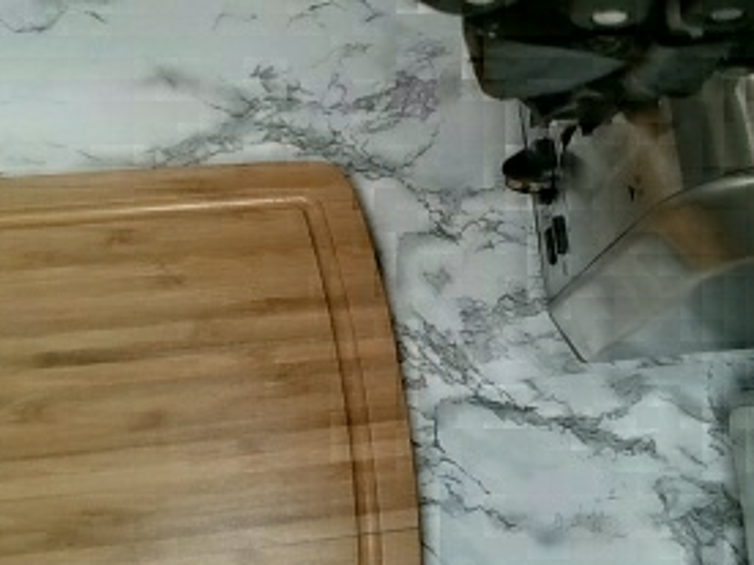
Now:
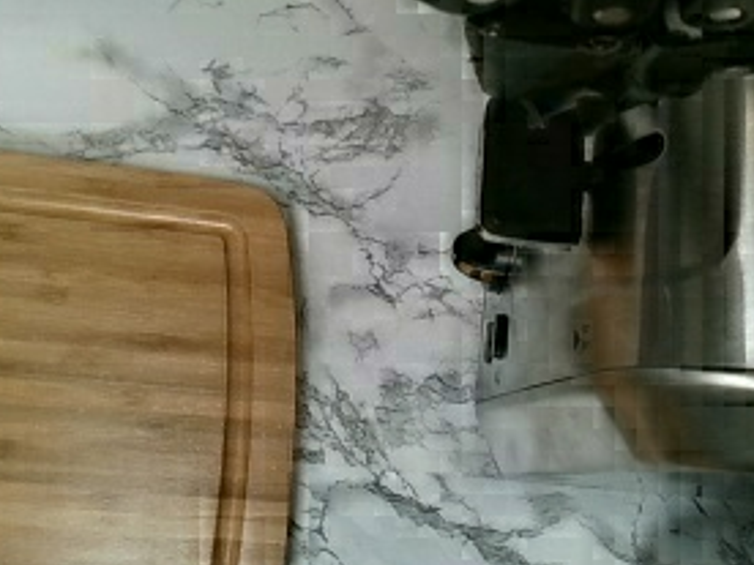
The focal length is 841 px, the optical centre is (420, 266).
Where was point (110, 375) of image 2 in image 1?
[232, 341]
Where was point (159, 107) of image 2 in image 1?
[221, 114]
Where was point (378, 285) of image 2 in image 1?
[439, 228]
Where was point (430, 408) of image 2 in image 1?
[507, 323]
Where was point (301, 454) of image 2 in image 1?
[406, 383]
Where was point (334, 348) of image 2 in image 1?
[414, 288]
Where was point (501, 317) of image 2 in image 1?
[557, 219]
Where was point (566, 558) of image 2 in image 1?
[655, 428]
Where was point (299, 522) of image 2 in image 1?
[417, 440]
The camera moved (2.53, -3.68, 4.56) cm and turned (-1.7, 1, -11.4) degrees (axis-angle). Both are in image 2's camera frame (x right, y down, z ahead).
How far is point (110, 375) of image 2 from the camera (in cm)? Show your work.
Match in image 1: (232, 341)
Lens distortion: small
With the camera's turn undone = (232, 341) rotated by (1.7, -1, 11.4) degrees = (208, 276)
Disparity in y = 276 - 375 = -99 px
Pixels from centre = 276 - 266 = 10 px
Depth = (focal length * move down - pixels from centre * move ahead) / disparity = (841 * (-3.68) - 10 * 4.56) / (-99) = (-3094.88 - 45.6) / (-99) = -3140.48 / (-99) = 31.7 cm
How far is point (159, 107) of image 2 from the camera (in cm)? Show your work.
Match in image 1: (221, 114)
Lens distortion: small
With the camera's turn undone = (221, 114) rotated by (1.7, -1, 11.4) degrees = (241, 49)
Disparity in x = 241 - 159 = 82 px
Pixels from centre = 241 - 420 = -179 px
Depth = (focal length * move right - pixels from centre * move ahead) / disparity = (841 * 2.53 - (-179) * 4.56) / 82 = (2127.73 - (-816.24)) / 82 = 2943.97 / 82 = 35.9 cm
